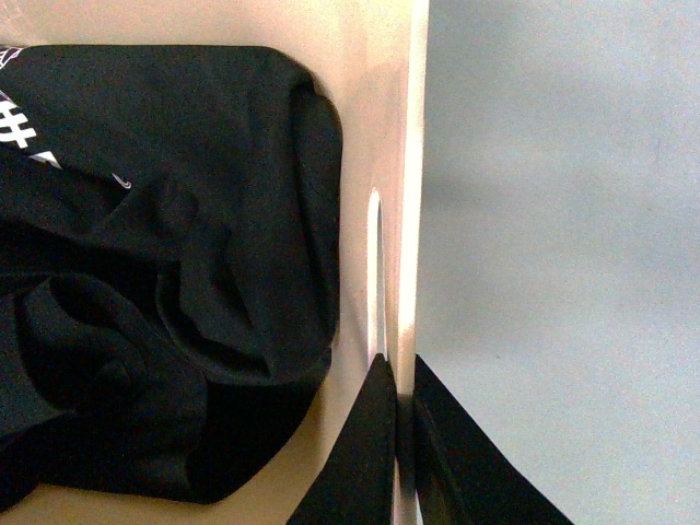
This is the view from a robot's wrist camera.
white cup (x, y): Not found.
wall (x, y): <410, 131>
